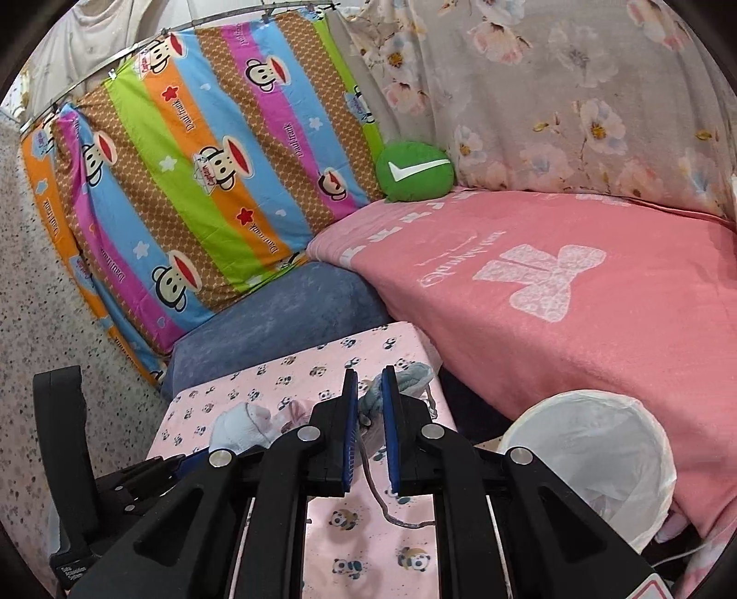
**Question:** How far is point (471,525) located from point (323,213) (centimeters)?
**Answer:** 119.6 cm.

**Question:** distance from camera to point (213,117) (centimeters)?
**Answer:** 72.7 cm.

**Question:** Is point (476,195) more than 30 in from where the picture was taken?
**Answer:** Yes.

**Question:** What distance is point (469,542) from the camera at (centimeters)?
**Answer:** 4.1 cm.

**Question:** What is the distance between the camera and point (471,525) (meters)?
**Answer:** 0.045 m.

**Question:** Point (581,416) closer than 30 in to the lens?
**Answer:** Yes.

